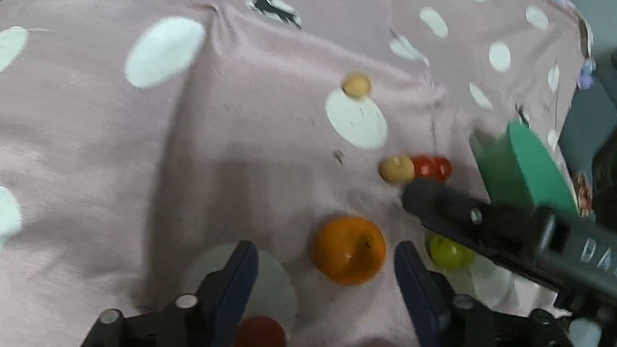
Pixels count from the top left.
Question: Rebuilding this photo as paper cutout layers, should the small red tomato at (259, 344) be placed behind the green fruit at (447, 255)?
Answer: no

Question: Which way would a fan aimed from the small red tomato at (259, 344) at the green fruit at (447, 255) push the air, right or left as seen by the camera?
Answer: right

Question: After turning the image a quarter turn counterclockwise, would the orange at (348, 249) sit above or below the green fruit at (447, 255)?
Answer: below

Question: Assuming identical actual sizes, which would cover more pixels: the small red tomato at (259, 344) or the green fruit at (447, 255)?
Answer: the small red tomato

